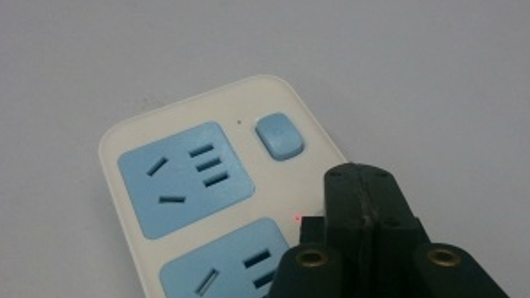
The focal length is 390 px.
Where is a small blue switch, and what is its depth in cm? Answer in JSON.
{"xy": [279, 135], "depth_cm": 12.9}
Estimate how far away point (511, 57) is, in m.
0.209
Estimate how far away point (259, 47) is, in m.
0.202
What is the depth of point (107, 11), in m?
0.211
